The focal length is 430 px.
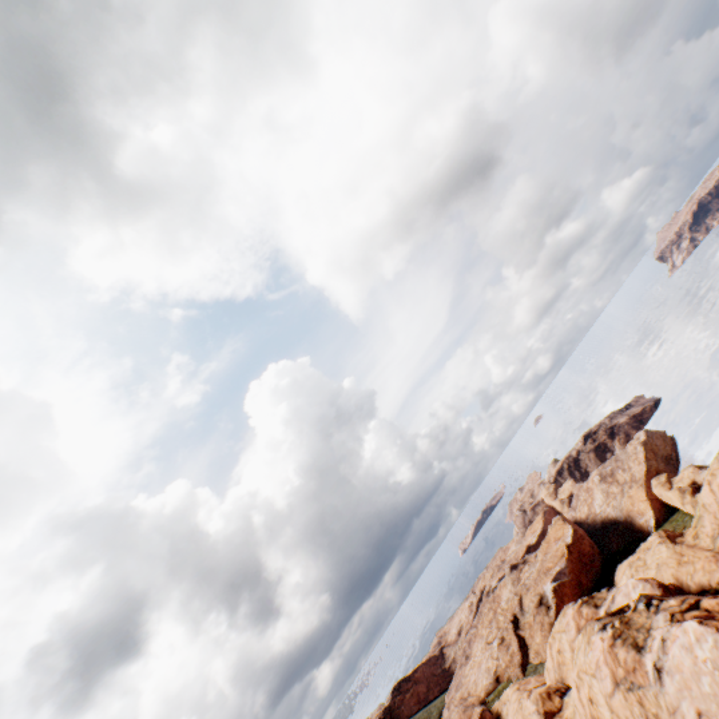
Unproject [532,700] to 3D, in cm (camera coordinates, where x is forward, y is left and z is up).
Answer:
(4387, -1733, -3377)

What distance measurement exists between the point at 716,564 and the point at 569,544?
32.0 meters

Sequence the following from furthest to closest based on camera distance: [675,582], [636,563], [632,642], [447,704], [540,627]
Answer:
[447,704] → [540,627] → [636,563] → [675,582] → [632,642]

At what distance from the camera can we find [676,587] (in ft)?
146

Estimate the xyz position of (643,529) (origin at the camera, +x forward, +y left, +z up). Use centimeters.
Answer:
(7226, -4767, -2820)

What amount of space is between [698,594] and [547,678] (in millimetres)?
19171

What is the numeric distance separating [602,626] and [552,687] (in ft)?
48.4

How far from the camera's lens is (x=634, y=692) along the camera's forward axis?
30946 mm

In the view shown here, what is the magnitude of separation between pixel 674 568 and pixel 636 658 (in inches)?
827

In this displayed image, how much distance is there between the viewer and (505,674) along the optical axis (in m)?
65.0

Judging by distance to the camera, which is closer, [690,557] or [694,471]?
[690,557]

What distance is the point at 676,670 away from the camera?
28.6 m

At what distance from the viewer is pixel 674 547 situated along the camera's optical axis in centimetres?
5036

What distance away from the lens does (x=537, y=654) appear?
6200cm

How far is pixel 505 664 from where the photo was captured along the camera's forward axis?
65.7 metres

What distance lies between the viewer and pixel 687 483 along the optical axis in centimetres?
6598

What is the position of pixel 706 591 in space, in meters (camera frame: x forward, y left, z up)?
(42.04, -33.69, -22.28)

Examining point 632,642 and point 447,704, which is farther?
point 447,704

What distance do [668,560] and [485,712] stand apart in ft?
94.1

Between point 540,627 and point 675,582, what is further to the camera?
point 540,627

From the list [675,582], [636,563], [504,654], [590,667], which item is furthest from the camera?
[504,654]

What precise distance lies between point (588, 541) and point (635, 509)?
987 cm

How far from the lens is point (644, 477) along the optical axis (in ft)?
247
